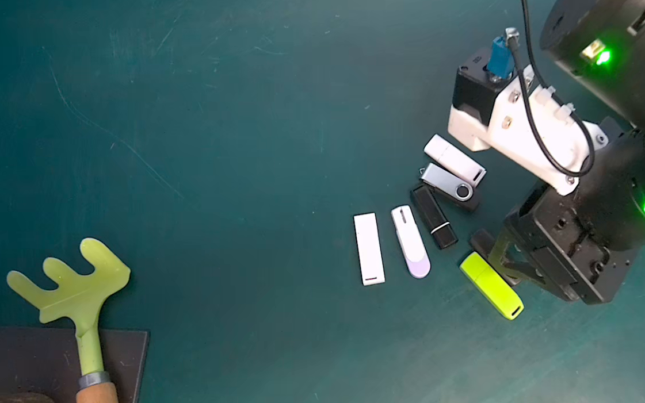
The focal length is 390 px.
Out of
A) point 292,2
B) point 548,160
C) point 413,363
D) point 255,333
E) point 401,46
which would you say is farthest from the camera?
point 292,2

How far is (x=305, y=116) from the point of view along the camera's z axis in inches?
14.27

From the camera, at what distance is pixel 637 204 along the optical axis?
0.157 meters

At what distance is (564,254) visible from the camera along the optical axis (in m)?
0.185

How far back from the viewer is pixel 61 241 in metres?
0.365

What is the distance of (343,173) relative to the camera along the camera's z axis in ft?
1.114

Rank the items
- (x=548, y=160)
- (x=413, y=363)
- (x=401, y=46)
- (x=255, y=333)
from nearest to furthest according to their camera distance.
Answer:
(x=548, y=160)
(x=413, y=363)
(x=255, y=333)
(x=401, y=46)

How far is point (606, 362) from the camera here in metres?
0.255

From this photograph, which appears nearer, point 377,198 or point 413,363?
point 413,363

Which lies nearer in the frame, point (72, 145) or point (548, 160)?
point (548, 160)

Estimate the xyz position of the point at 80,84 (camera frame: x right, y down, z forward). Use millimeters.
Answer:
(-213, -99, 411)

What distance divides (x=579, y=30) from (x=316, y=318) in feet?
0.825

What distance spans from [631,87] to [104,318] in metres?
0.372

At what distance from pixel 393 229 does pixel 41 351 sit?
0.925 ft

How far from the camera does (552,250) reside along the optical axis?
7.50 inches

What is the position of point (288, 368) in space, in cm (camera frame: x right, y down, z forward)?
(-2.3, 12.0, 30.0)

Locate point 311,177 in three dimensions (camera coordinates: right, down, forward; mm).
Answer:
(-6, -18, 344)

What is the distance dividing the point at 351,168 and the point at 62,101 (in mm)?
270

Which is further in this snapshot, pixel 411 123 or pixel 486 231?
pixel 411 123

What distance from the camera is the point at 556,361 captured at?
26.3cm

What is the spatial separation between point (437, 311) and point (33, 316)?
315 mm

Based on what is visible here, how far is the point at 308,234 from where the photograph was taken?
329 mm

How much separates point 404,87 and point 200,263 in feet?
0.745
